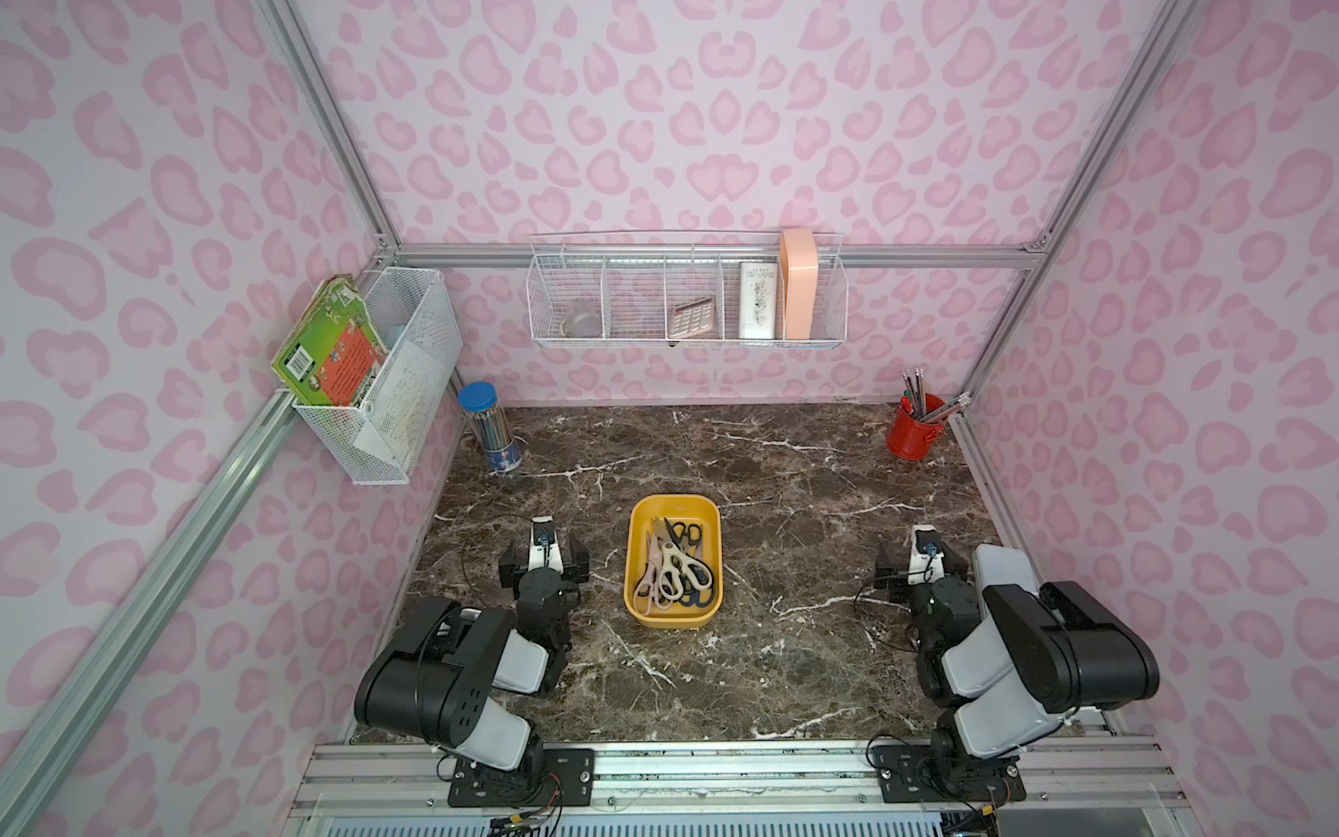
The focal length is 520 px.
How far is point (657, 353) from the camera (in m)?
1.174
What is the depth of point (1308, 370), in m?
0.593
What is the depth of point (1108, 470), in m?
0.871
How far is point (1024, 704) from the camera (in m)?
0.531
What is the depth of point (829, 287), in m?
0.999
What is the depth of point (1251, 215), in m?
0.644
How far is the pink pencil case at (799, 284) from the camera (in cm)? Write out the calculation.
True span ~ 18.6 cm
Edges: (799, 227), (799, 340)
Span in the image = 340 - 227 = 113 px
Distance from the camera = focal length * true span / span in the image = 520 * 18.6 / 113 = 85.6 cm
